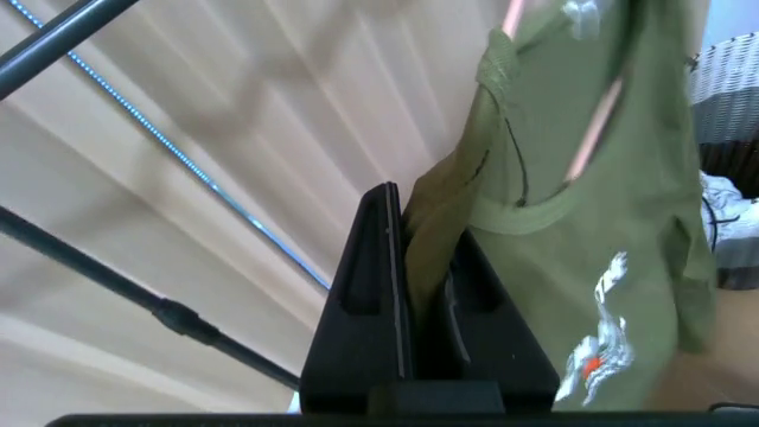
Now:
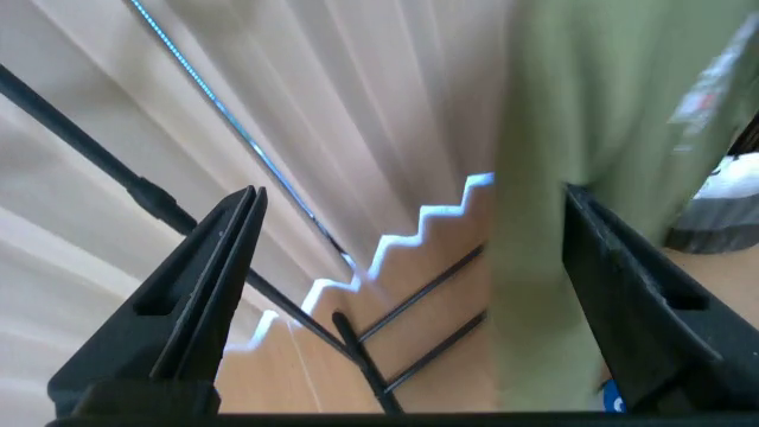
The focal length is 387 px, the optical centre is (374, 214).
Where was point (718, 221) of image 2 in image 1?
[752, 257]
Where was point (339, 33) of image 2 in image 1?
[339, 121]
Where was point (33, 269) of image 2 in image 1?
[66, 374]
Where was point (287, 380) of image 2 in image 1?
out of view
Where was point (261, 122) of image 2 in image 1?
[273, 211]
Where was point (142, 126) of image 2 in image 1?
[162, 230]
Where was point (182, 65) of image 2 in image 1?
[195, 172]
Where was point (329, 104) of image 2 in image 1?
[336, 185]
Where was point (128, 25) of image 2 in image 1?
[144, 147]
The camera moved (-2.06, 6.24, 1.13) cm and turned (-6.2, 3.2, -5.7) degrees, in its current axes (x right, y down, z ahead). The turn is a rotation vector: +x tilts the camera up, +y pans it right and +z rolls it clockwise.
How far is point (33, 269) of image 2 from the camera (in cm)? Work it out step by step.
Same point in image 1: (66, 374)
Lens distortion: small
Corrected for the turn = (66, 374) rotated by (6.2, -3.2, 5.7) degrees = (28, 301)
Disparity in y = 301 - 269 = 32 px
Pixels from centre = 301 - 214 = 87 px
Depth = (focal length * move down - pixels from centre * move ahead) / disparity = (387 * 6.24 - 87 * 1.13) / 32 = (2414.88 - 98.31) / 32 = 2316.57 / 32 = 72.4 cm
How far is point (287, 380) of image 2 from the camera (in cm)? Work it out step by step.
Same point in image 1: out of view, so can't triangulate
Depth by eye ≈ 115.2 cm
